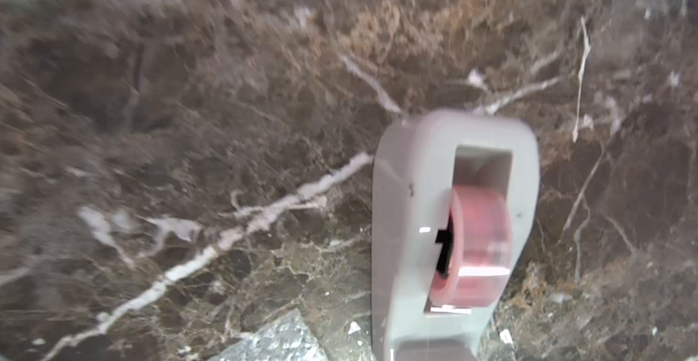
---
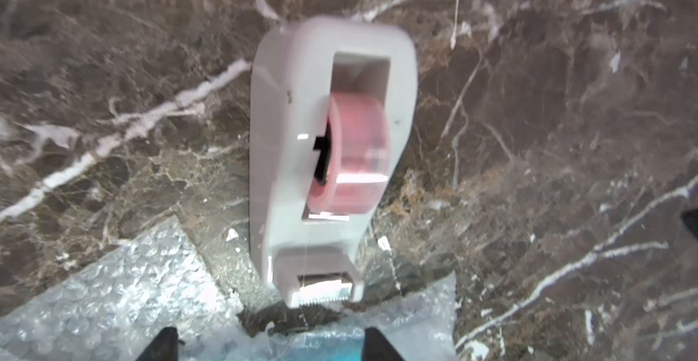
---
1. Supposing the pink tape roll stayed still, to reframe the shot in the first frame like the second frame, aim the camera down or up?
Down
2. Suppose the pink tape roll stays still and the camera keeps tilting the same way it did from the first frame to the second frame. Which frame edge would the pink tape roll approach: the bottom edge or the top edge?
The top edge
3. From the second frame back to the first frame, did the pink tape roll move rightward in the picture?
Yes
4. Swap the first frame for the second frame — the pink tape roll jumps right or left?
Left
